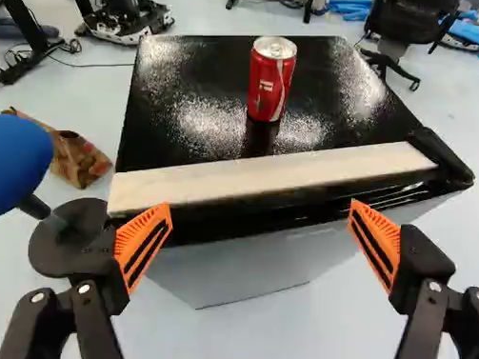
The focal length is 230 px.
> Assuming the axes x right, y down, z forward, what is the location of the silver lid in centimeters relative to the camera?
[2.5, -13.3, 27.9]
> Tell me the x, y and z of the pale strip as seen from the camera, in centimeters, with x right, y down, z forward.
[-7.2, 3.2, 27.1]
